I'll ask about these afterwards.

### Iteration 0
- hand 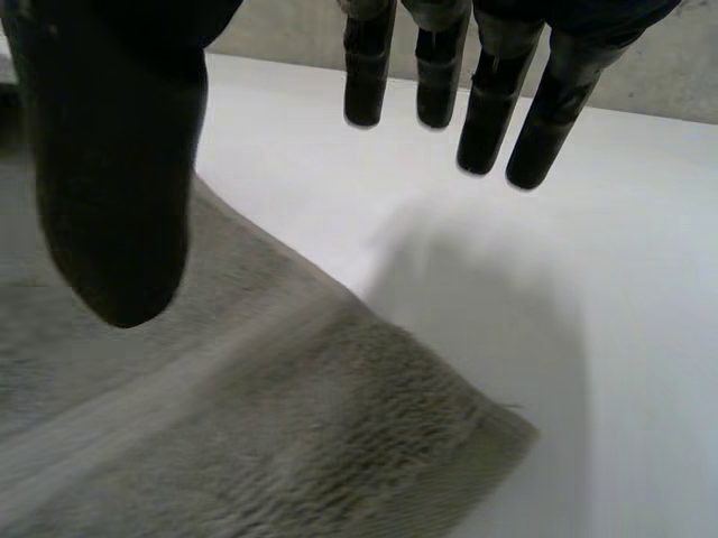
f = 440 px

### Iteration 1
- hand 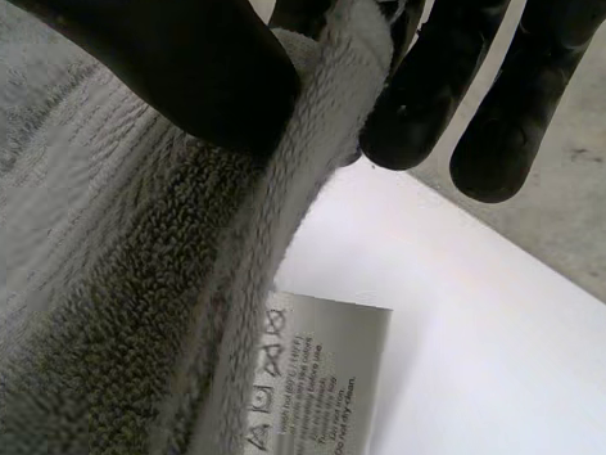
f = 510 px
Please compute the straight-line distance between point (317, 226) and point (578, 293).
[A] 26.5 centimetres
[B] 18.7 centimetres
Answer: A
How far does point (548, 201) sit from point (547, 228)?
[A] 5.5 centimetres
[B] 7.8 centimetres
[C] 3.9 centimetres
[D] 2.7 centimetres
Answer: D
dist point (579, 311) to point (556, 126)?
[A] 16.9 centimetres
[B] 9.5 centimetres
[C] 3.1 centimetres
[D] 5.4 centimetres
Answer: A
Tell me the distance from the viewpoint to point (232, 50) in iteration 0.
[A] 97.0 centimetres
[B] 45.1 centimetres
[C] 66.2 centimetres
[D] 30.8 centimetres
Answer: C
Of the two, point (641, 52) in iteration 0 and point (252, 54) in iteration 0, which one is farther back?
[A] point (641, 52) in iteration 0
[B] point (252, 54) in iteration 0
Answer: B
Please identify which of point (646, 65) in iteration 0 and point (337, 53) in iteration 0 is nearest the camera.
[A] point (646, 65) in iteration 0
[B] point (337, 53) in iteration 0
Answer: A
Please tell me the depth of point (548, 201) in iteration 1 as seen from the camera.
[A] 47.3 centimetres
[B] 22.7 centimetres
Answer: A
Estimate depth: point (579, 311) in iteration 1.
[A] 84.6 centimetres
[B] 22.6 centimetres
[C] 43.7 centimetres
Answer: C
